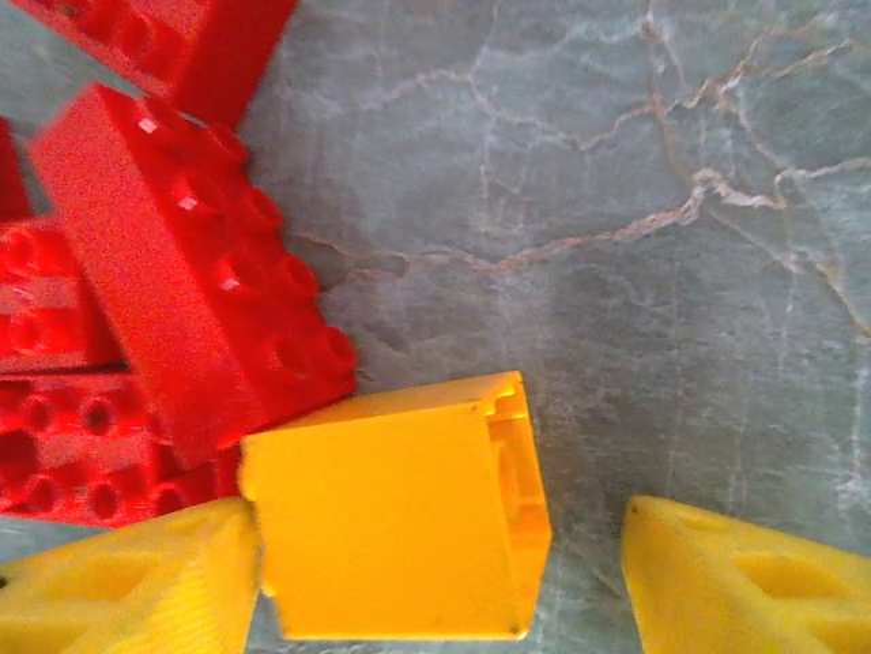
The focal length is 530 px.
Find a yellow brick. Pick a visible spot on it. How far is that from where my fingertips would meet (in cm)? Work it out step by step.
Where the fingertips would meet: pixel (443, 522), depth ≈ 9.3 cm
Yellow brick: pixel (400, 504), depth ≈ 7.3 cm
Ahead = object depth - fingertip depth = 7.3 - 9.3 = -2.0 cm
Right of the fingertips ≈ -0.6 cm
Down from the fingertips ≈ -1.0 cm
Total distance = sqrt(ahead^2 + right^2 + down^2) = sqrt((-2.0)^2 + (-0.6)^2 + (-1.0)^2) = 2.3 cm
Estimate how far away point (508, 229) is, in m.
0.098
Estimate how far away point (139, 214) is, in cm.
8.5
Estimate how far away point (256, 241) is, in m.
0.098
